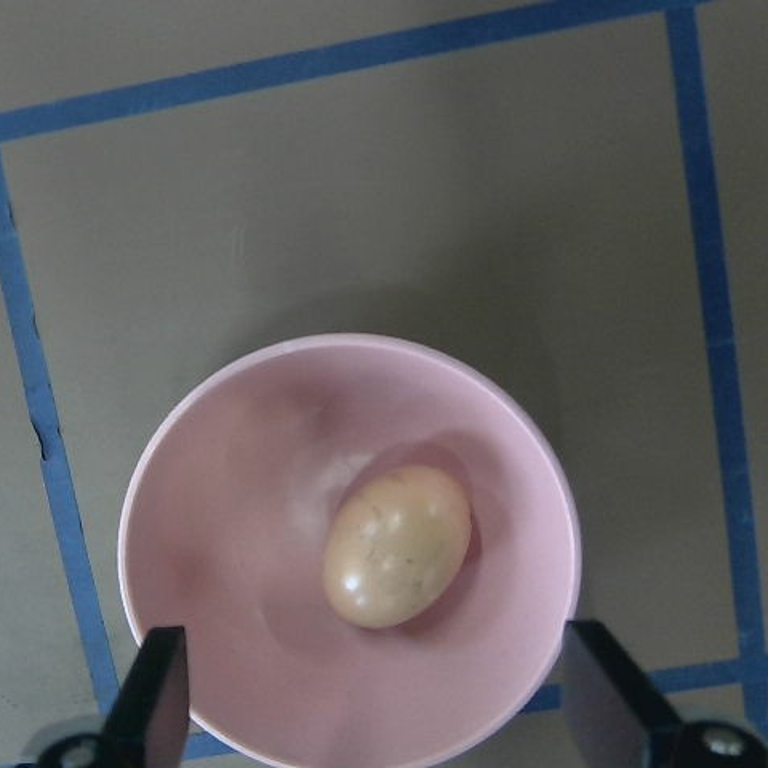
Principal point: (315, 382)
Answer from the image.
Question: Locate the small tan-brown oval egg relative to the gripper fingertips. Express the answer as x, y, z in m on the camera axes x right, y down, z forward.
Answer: (0.014, -0.011, 0.072)

